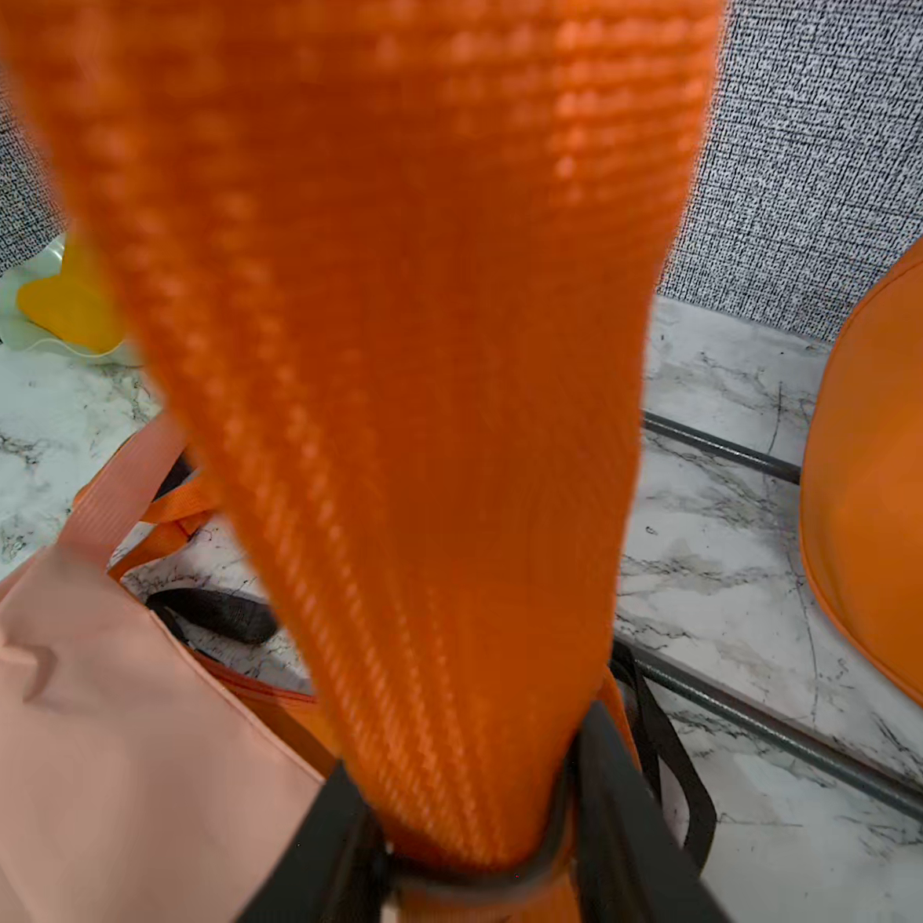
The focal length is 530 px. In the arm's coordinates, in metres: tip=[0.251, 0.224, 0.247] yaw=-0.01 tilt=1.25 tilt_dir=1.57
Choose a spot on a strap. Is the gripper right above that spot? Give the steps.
Strap: pixel (111, 502)
Going straight down, the gripper lands at: (499, 910)
Offset right in the image: about -0.254 m
Offset up in the image: about 0.188 m
Image right, in the arm's axes = (cos(yaw), sin(yaw)) = (cos(-0.01), sin(-0.01)) = (1.000, -0.010)
Image up, in the arm's axes = (-sin(yaw), cos(yaw)) = (0.010, 1.000)
Move = offset right * image right + offset up * image up = -0.254 * (1.000, -0.010) + 0.188 * (0.010, 1.000) = (-0.252, 0.191) m
Target = tip + move = (0.251, 0.224) + (-0.252, 0.191) = (-0.001, 0.415) m
Length of the move = sqrt((-0.252)^2 + 0.191^2) = 0.316 m
Lined up (within 0.02 m)? 0.316 >= 0.02, so no
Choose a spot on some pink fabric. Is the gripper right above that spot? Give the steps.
Pink fabric: pixel (70, 783)
Going straight down, the gripper lands at: (499, 910)
Offset right in the image: about -0.175 m
Offset up in the image: about 0.028 m
Image right, in the arm's axes = (cos(yaw), sin(yaw)) = (cos(-0.01), sin(-0.01)) = (1.000, -0.010)
Image up, in the arm's axes = (-sin(yaw), cos(yaw)) = (0.010, 1.000)
Move = offset right * image right + offset up * image up = -0.175 * (1.000, -0.010) + 0.028 * (0.010, 1.000) = (-0.175, 0.030) m
Target = tip + move = (0.251, 0.224) + (-0.175, 0.030) = (0.076, 0.254) m
Length of the move = sqrt((-0.175)^2 + 0.030^2) = 0.178 m
Lined up (within 0.02 m)? 0.178 >= 0.02, so no
